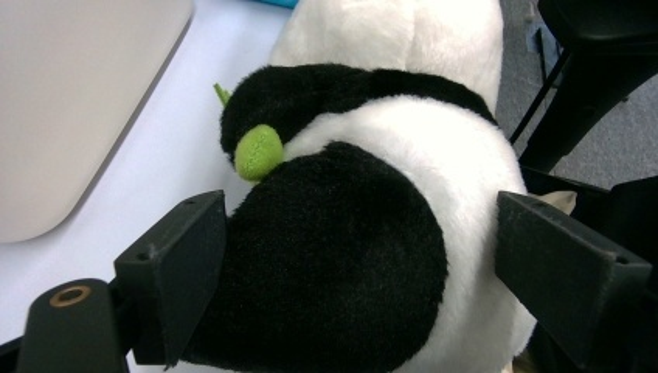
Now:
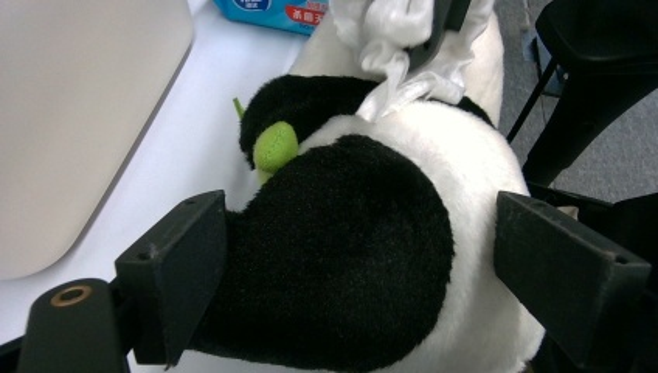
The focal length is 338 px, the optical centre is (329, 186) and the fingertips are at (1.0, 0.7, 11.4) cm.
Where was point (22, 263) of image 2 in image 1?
[21, 227]
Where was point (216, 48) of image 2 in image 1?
[215, 23]
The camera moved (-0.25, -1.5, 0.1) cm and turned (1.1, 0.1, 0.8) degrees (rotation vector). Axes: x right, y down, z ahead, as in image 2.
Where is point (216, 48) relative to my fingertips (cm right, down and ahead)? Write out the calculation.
In image 1: (215, 23)
Lens distortion: small
Corrected for the turn = (215, 23) rotated by (-1.1, -0.1, -0.8) degrees = (213, 32)
Disparity in y = 32 - 48 = -16 px
Pixels from centre = 32 - 186 = -154 px
Depth = (focal length * move down - pixels from centre * move ahead) / disparity = (338 * (-1.5) - (-154) * 0.1) / (-16) = (-507 - (-15.4)) / (-16) = -491.6 / (-16) = 30.7 cm
Right of the camera = (x - centre x) * depth / focal length = (216 - 329) * 30.7 / 338 = -10.3 cm
Down from the camera = (y - centre y) * depth / focal length = (48 - 186) * 30.7 / 338 = -12.5 cm
Offset = (right, down, depth) - fingertips = (-10.3, -12.5, 30.7) - (1.0, 0.7, 11.4) = (-11.3, -13.2, 19.3) cm
Would the fingertips close on that exact spot? no
